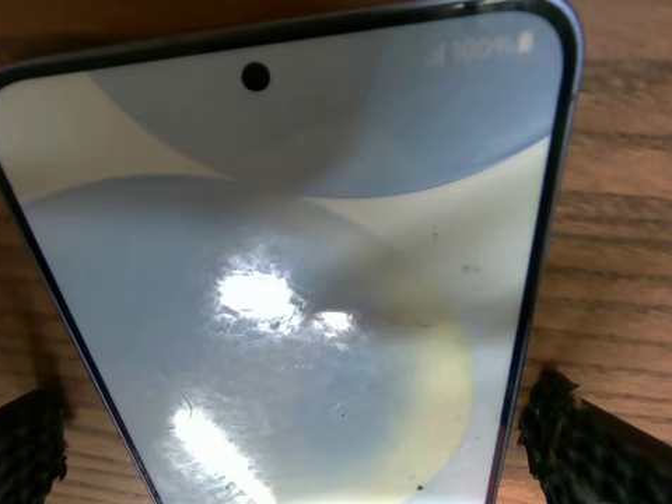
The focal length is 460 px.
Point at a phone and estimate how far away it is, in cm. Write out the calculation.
Position in the image: (279, 181)
Edge pixels: (36, 257), (544, 250)
Apparent span = √((544 − 36)² + (257 − 250)²) = 508 px
Physical span ≈ 8.5 cm
Depth = focal length × physical span / apparent span = 460 × 8.5 / 508 = 7.7 cm
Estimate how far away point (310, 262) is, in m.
0.074
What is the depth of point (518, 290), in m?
0.077
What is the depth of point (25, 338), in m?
0.087
